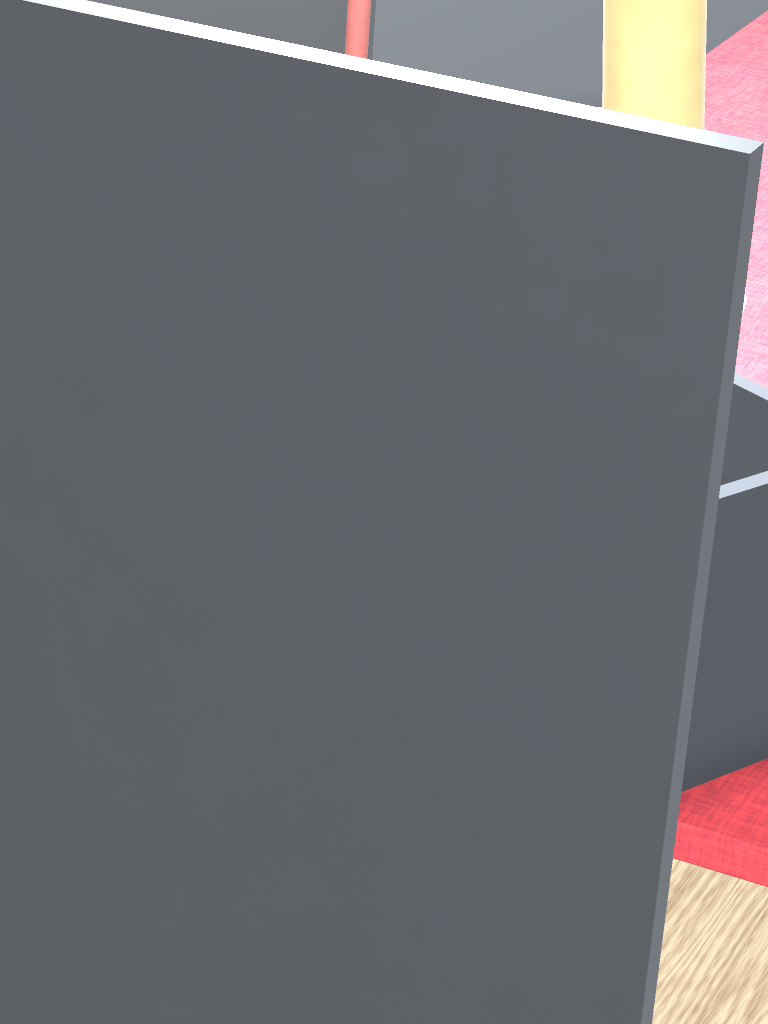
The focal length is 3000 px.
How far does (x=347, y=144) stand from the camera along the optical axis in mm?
1478

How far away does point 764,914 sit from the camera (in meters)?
3.29

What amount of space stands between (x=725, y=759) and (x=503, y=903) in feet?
1.52

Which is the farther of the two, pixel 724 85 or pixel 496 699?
pixel 724 85

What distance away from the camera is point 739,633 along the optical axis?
6.549ft

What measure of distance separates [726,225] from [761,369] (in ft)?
4.27

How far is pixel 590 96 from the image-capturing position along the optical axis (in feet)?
18.96

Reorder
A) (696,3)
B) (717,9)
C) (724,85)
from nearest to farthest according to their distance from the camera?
1. (696,3)
2. (724,85)
3. (717,9)

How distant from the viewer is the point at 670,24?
7.835 feet

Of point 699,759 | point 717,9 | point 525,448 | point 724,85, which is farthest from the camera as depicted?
point 717,9

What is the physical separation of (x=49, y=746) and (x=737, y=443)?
0.62m

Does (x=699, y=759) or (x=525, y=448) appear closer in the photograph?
(x=525, y=448)

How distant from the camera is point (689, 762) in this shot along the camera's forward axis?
6.615 ft

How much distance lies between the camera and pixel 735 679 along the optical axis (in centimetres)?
201.3

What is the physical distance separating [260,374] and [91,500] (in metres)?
0.14

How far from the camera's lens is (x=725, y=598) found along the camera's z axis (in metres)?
1.97

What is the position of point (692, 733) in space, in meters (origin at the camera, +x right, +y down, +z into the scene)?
(0.206, 0.148, 2.006)

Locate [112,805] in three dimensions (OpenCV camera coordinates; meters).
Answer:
(-0.154, 0.167, 1.706)

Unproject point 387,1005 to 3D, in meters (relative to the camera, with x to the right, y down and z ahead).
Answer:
(0.002, 0.275, 1.673)

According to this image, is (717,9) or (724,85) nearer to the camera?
(724,85)

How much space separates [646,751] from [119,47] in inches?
17.58

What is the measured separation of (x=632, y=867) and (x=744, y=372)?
117.9cm

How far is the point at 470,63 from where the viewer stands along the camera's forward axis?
5.70 metres
